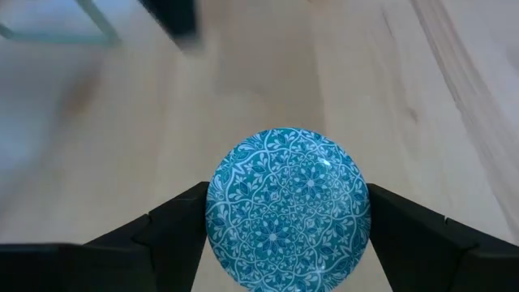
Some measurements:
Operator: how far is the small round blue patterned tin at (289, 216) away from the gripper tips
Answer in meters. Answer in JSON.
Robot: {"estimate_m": 0.015}
